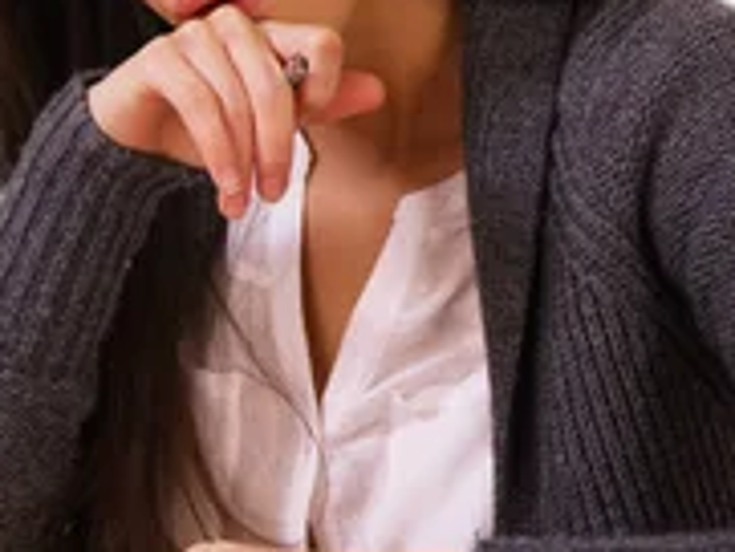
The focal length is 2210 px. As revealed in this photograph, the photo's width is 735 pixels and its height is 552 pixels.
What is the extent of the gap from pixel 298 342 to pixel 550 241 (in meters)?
0.20

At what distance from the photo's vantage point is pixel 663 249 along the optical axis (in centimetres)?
126

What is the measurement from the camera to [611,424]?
1298mm

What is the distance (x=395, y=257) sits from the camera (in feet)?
4.70

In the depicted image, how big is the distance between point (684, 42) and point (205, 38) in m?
0.27

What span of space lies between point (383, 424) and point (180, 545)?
6.1 inches

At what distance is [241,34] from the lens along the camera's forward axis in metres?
1.21

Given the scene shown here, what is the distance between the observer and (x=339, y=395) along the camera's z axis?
1414 millimetres

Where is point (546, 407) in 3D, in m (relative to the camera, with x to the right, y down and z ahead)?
(0.10, 0.08, 1.32)

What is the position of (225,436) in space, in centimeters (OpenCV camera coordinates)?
(-9, 10, 143)

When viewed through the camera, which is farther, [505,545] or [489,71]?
[489,71]

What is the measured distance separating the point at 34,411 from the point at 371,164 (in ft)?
1.10

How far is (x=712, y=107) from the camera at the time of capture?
1.23 meters

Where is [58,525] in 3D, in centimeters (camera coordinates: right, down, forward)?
(-19, 16, 137)

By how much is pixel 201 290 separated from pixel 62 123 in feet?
0.65

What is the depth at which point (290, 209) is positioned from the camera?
1493mm

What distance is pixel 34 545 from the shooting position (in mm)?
1352

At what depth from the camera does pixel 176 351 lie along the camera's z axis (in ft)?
4.71

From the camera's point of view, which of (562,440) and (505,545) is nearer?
(505,545)

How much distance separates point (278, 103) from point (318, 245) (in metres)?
0.32
